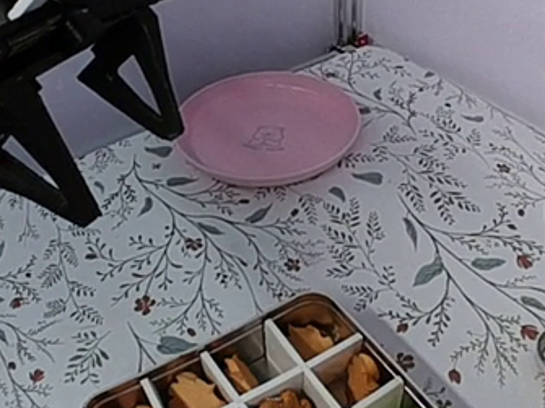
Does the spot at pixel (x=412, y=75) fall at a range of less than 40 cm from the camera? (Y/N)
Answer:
N
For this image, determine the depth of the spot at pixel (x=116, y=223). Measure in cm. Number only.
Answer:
51.1
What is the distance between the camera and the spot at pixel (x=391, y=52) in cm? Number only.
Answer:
73.1
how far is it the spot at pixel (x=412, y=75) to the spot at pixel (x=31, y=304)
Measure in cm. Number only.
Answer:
52.3
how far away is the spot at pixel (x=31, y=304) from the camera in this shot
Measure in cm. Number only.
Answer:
43.8
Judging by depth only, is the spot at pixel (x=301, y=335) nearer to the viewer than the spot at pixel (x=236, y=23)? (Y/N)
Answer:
Y
